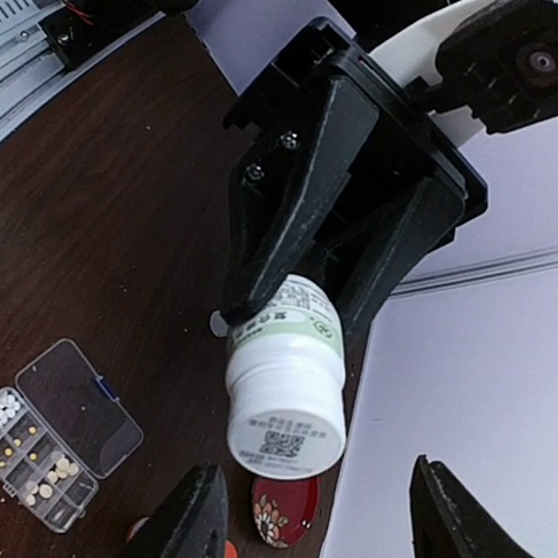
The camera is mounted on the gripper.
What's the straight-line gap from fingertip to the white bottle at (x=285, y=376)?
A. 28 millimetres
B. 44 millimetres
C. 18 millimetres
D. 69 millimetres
A
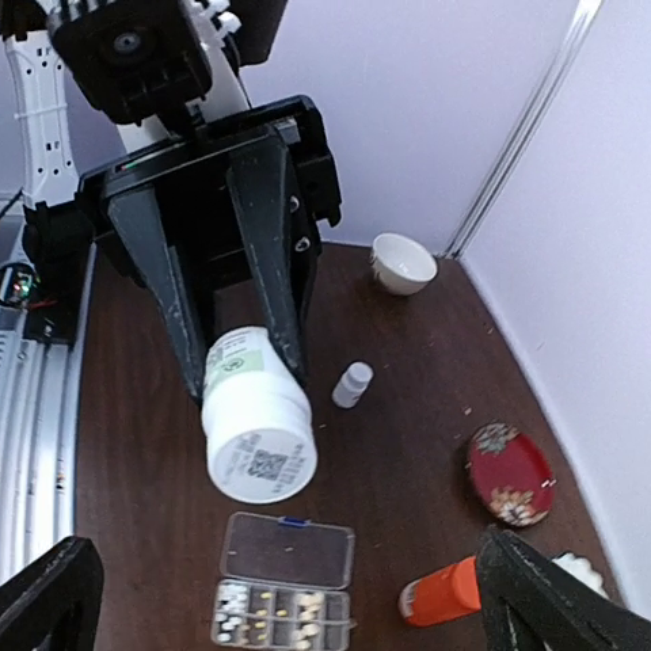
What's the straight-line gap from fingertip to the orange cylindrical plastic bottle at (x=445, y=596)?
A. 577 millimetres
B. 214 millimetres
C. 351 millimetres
C
